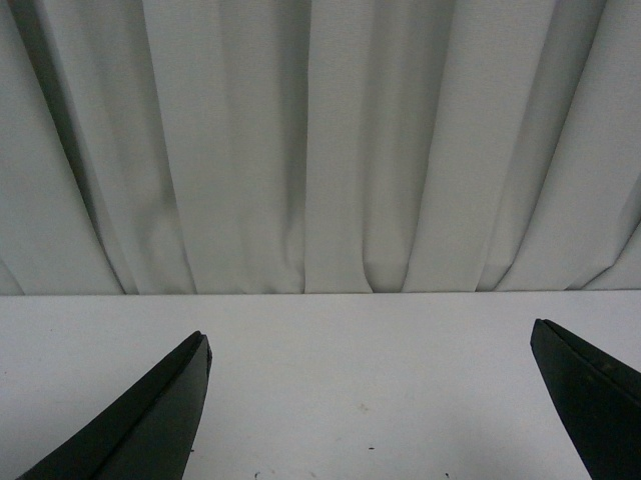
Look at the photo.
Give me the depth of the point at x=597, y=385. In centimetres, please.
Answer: 7.6 centimetres.
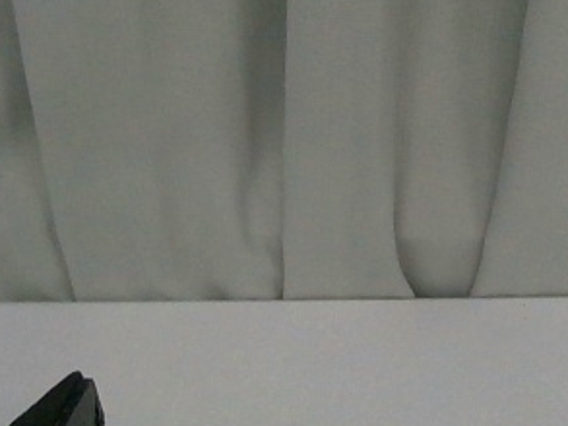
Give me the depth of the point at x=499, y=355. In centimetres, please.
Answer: 48.6 centimetres.
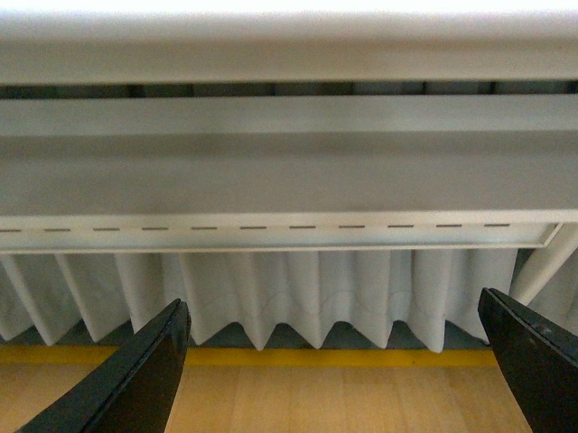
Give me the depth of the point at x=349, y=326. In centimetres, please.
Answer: 80.8 centimetres.
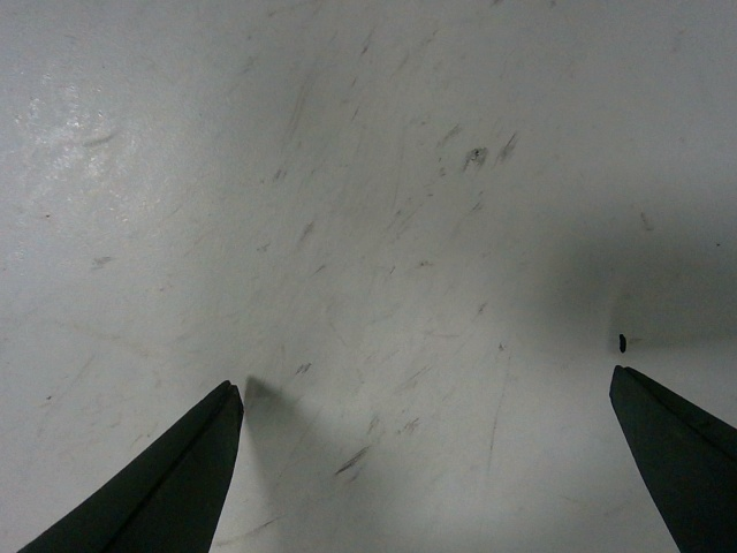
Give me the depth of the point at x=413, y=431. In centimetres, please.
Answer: 11.0 centimetres.
